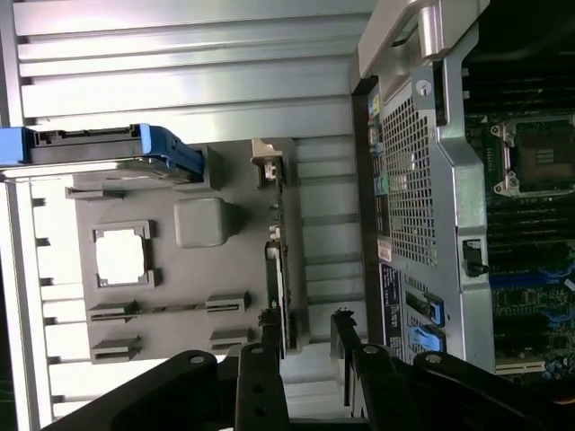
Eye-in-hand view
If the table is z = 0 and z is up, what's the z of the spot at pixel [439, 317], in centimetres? 14.3 cm
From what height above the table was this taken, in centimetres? 35.0 cm
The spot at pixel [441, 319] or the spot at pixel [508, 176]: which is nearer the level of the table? the spot at pixel [508, 176]
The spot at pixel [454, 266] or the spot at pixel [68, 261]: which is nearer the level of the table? the spot at pixel [68, 261]
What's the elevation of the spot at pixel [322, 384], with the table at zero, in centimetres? 0.0 cm
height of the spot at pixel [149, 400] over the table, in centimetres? 27.0 cm
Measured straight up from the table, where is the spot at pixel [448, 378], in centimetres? 26.0 cm
